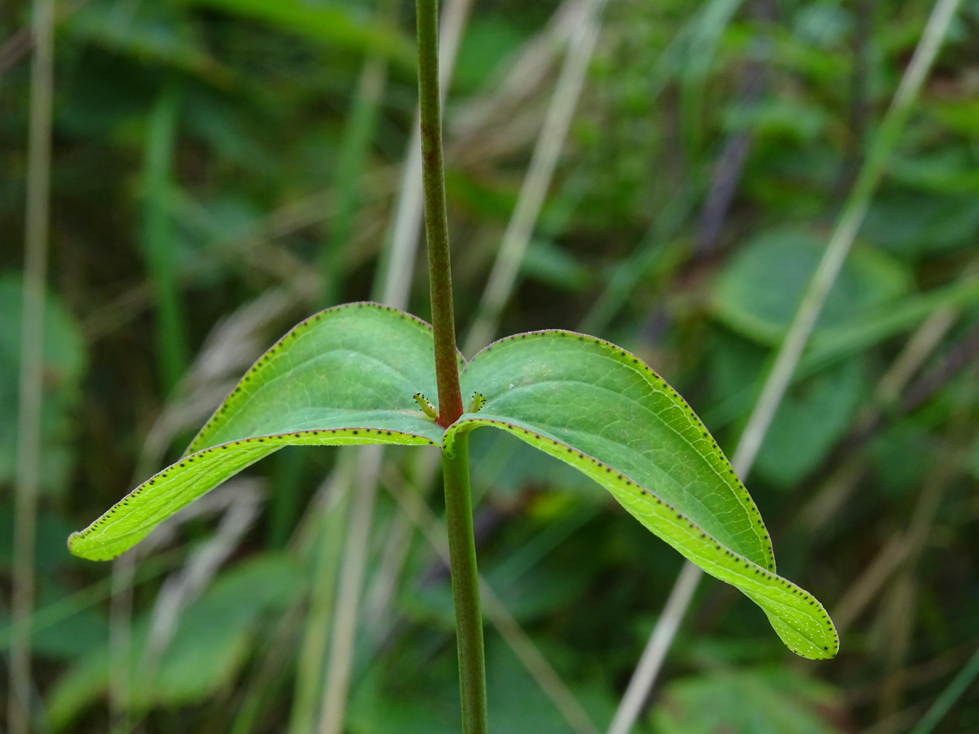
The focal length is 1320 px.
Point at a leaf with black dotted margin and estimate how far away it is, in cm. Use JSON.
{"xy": [639, 460], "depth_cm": 13.7}
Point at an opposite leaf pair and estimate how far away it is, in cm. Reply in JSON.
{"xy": [515, 397], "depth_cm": 14.3}
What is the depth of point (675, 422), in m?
0.14
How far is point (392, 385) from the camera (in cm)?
14.9
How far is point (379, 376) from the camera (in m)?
0.15
